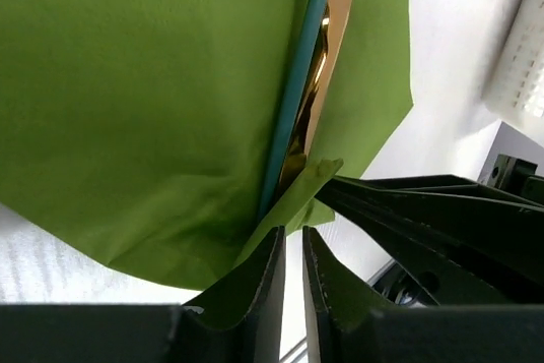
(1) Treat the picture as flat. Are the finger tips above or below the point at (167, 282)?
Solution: above
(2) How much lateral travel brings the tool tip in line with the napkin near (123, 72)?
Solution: left by 4.5 centimetres
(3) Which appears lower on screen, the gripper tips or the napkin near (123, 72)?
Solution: the gripper tips
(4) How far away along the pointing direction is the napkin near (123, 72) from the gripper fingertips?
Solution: about 0.9 centimetres
